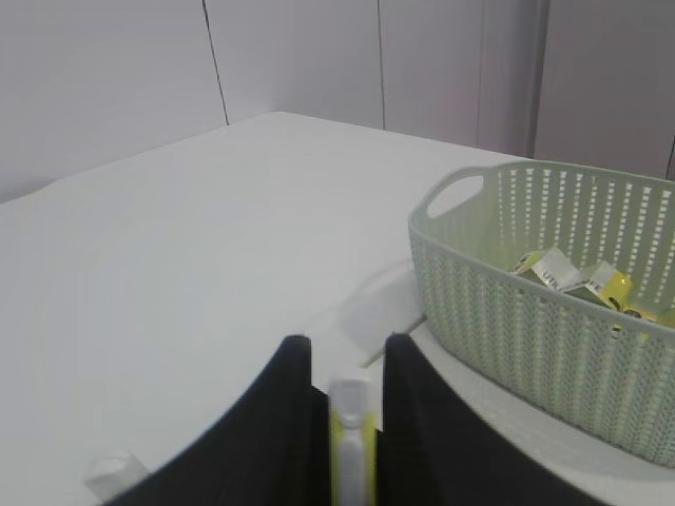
Please tell me the depth of the point at <369, 43> as seen from the camera. Use cm. Just the number. 109.8
In the actual world, the point at <355, 353> is how far from the point at <369, 43>? Use cm. Just the number. 88.1
Compute the norm of the vector from the point at <281, 191> to the point at <53, 46>. Use cm. Just the number. 37.8
I need to know which is nearer the camera, the point at <53, 46> or the point at <355, 353>. point at <355, 353>
Now determine: the point at <484, 454> or the point at <66, 178>, which is farther from the camera? point at <66, 178>
How far is the point at <281, 191> from me, looking through this camera? Use cm. Just the number. 63.6
How far does the point at <59, 72> sit from the point at <484, 454>? Use cm. Just the number. 80.3
Estimate how far from the lens the point at <59, 72> is. Use cm. Just the number. 71.9
